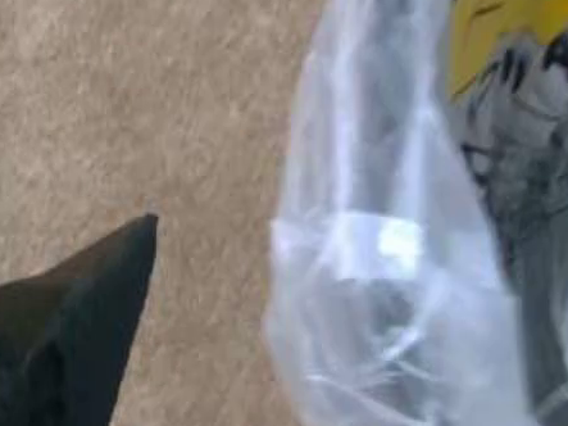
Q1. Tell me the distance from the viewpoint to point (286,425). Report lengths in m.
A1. About 0.35 metres.

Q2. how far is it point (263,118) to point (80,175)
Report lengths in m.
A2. That's roughly 0.11 metres.

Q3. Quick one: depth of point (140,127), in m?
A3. 0.39 metres, roughly.

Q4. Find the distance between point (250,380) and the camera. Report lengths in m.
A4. 0.35 metres or so.

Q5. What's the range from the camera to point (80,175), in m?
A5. 0.38 metres or so.

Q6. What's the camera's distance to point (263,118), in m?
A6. 0.38 metres from the camera.

